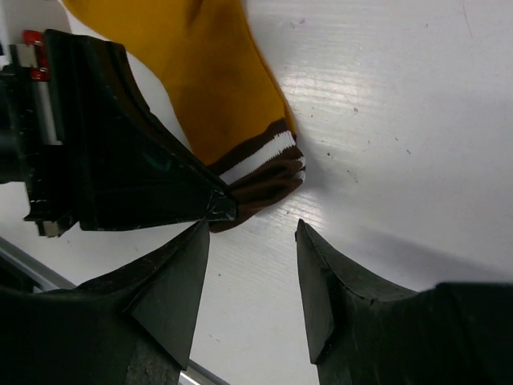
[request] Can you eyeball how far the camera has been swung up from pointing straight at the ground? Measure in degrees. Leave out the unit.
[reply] 29
